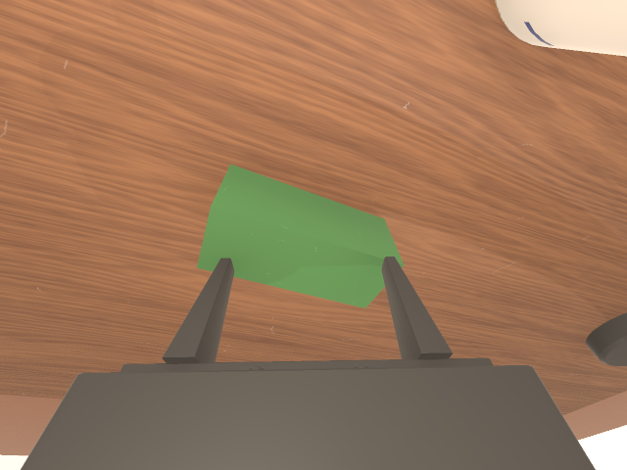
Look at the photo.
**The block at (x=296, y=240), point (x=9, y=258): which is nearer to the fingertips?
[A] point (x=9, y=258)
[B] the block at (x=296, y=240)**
B

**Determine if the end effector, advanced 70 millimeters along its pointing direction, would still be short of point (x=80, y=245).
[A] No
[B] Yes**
A

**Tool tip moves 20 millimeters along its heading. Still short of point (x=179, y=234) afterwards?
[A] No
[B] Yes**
B

